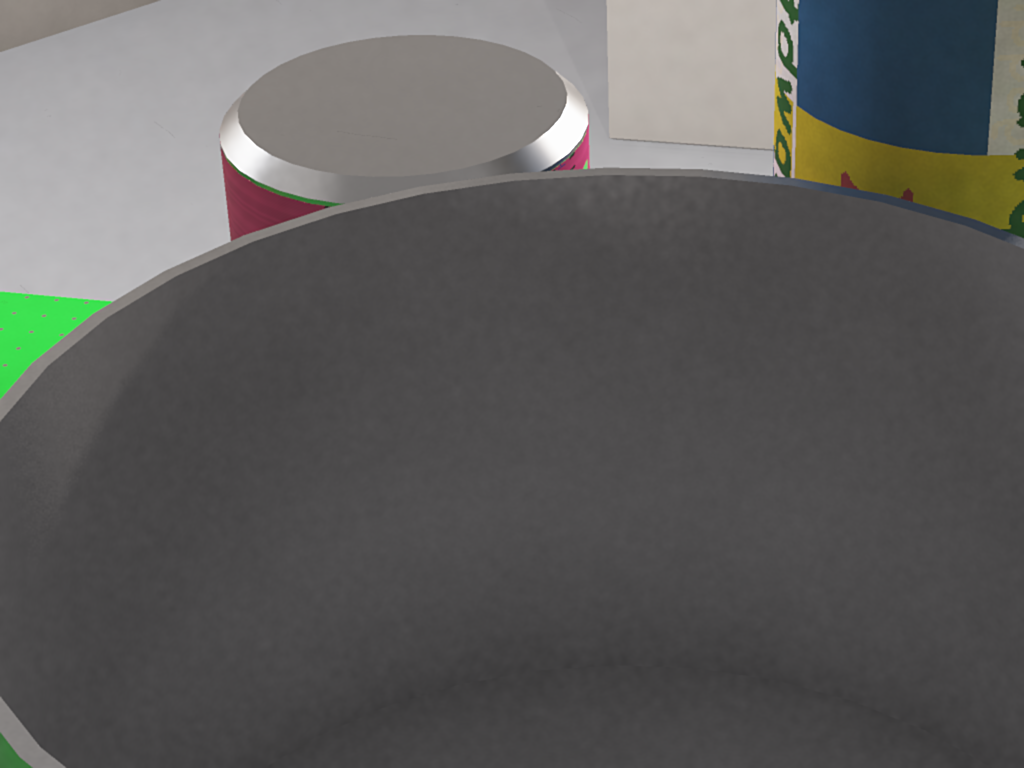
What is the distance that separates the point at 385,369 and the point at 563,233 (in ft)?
0.138

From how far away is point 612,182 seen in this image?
1.484ft

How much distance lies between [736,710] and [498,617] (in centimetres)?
5.1

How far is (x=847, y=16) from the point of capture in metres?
0.448

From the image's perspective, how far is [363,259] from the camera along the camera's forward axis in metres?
0.449

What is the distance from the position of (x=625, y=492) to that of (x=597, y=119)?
7.933ft

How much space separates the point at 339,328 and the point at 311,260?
0.016 metres

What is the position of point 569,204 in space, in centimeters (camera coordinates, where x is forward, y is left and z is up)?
(45.4, -1.1, 3.3)

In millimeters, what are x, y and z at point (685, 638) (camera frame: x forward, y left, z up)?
(502, -35, -52)

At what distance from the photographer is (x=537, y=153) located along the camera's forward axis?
47.5 cm

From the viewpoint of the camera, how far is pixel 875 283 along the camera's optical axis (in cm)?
44.7

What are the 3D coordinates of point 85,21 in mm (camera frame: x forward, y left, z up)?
(3175, 548, 466)

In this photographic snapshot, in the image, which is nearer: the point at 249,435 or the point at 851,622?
the point at 249,435

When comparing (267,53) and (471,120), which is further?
(267,53)

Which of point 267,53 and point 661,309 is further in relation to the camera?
point 267,53

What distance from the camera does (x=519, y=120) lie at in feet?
1.589

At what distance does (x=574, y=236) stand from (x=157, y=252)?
7.294 ft

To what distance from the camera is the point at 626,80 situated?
2786 mm

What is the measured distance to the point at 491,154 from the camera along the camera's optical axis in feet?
1.548

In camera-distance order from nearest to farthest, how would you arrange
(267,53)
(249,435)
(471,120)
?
1. (249,435)
2. (471,120)
3. (267,53)

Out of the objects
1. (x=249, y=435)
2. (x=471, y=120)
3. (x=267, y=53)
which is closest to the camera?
(x=249, y=435)

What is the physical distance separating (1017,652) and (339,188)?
15.4 centimetres

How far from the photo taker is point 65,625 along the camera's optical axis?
0.417 metres
